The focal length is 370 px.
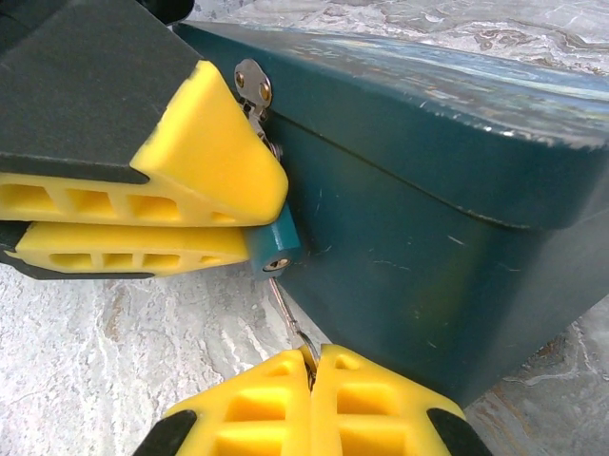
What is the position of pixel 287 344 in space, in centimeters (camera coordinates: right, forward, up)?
(-0.8, 17.0, -5.3)

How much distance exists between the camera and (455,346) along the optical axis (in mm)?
78

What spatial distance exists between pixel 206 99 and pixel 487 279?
6.9 cm

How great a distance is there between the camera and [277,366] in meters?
0.082

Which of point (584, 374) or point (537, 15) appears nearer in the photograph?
point (584, 374)

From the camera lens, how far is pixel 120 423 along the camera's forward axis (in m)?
0.159

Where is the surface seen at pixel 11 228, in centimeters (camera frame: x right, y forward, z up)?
(-7.6, 9.5, 0.0)

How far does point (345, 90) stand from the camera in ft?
0.253

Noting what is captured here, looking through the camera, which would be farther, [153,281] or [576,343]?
[153,281]

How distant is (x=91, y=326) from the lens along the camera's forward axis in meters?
0.199

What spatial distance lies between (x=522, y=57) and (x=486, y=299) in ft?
1.082

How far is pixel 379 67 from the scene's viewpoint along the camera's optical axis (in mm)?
89

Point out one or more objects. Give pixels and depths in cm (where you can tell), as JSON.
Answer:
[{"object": "padlock", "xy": [275, 243], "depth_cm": 9.8}, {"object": "key", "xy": [288, 318]}]

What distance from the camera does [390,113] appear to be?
2.76 inches

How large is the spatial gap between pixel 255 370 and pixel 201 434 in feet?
0.074

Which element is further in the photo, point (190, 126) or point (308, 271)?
point (308, 271)

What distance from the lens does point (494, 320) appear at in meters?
0.073

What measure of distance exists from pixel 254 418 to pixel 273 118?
0.250 ft
